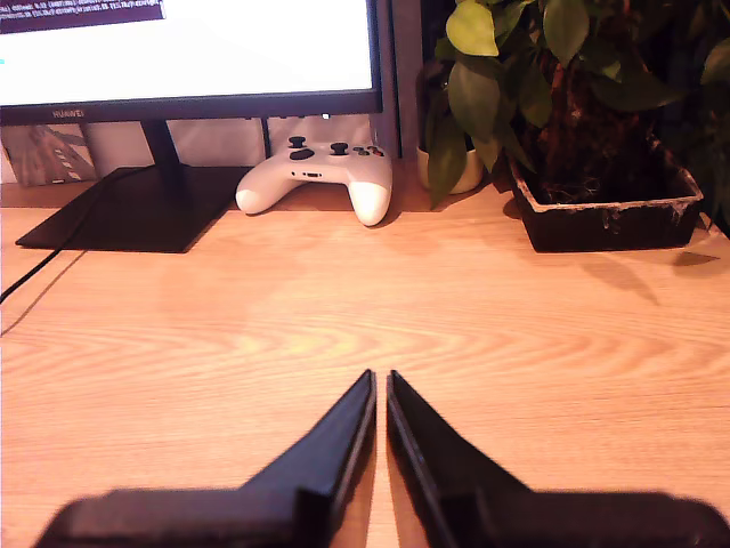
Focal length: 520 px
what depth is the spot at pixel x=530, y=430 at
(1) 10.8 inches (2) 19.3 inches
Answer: 1
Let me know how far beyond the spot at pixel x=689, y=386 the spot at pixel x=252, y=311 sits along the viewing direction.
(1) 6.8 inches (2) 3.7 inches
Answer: 2
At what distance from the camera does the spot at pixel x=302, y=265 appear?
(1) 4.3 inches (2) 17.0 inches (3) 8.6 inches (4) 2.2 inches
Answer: 2
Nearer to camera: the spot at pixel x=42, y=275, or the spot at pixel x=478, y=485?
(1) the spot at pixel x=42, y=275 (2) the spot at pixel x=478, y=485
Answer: 2
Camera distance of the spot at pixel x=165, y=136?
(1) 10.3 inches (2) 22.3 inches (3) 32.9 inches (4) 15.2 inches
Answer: 2
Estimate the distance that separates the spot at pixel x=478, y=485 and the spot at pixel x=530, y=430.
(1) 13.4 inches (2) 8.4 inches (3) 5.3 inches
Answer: 2
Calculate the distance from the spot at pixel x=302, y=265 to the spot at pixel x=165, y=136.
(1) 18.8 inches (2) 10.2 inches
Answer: 2
